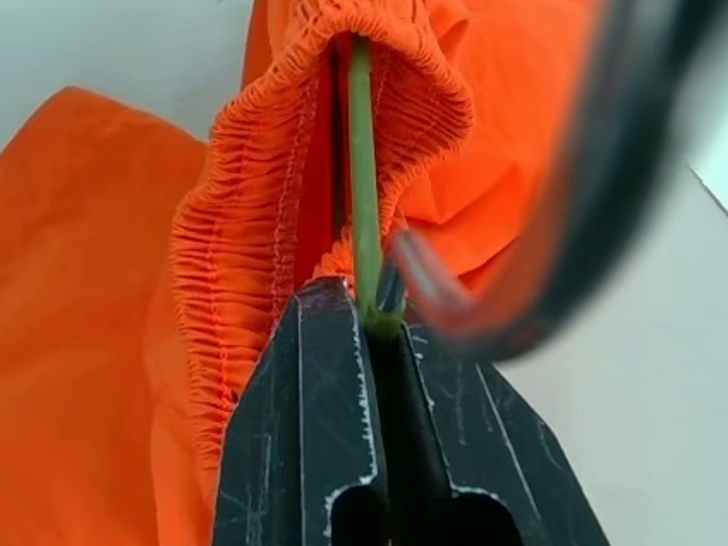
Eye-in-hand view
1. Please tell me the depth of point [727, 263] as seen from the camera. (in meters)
0.284 meters
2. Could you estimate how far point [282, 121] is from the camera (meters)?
0.110 meters
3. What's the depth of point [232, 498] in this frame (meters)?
0.061 meters
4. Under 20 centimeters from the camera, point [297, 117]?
yep
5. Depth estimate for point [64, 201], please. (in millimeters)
266 millimeters
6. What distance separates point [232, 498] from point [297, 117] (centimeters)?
6.8 centimeters
